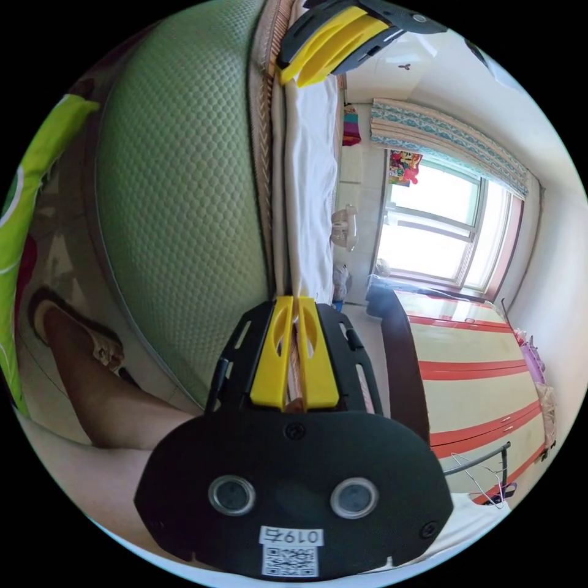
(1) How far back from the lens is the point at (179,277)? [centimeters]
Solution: Roughly 14.5 cm
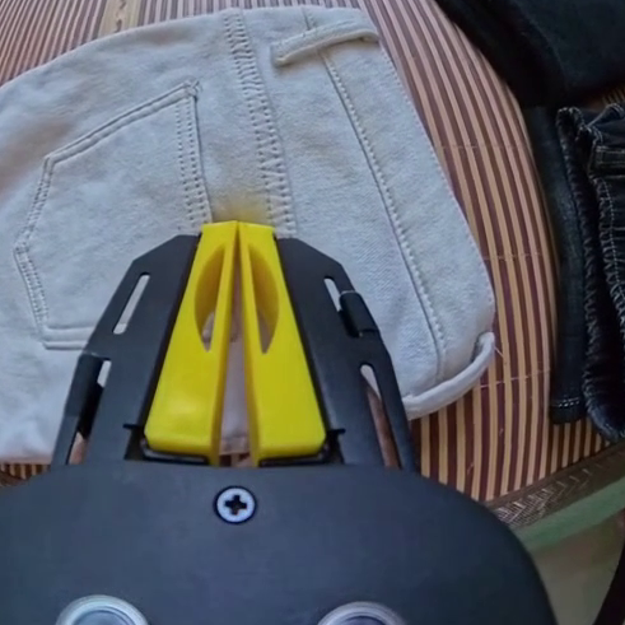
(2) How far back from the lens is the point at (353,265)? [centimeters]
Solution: Roughly 21.4 cm
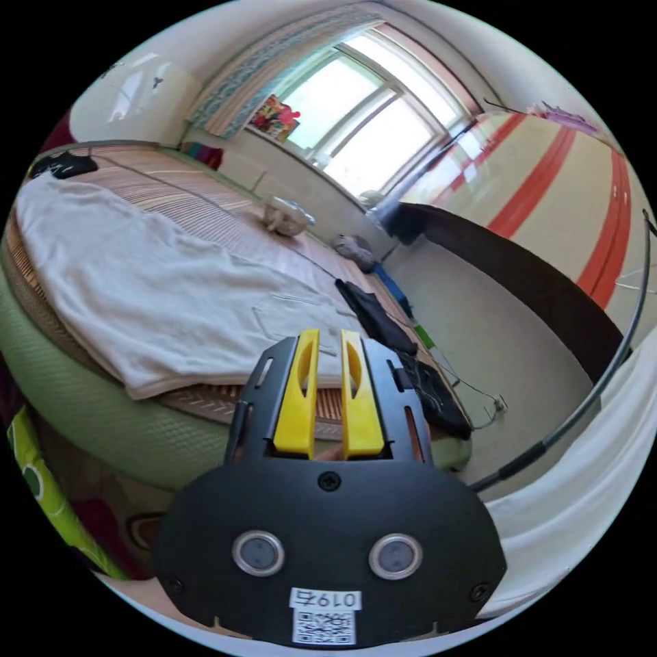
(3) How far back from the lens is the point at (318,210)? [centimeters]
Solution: Roughly 192.9 cm
